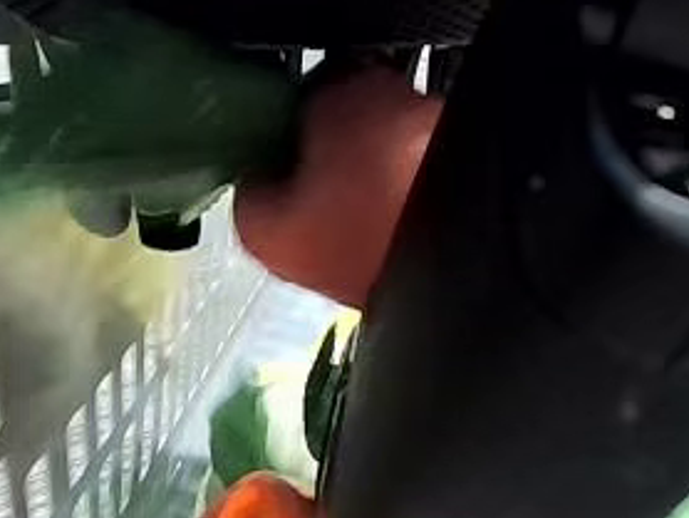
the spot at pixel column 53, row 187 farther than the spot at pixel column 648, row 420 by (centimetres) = 2.8
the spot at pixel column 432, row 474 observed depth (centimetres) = 8.7
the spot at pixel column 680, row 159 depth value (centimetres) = 5.7
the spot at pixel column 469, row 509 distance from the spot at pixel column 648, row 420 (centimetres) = 2.7
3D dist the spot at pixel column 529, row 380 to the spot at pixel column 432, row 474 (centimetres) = 2.2
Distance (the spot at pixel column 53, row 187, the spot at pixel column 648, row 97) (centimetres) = 7.3
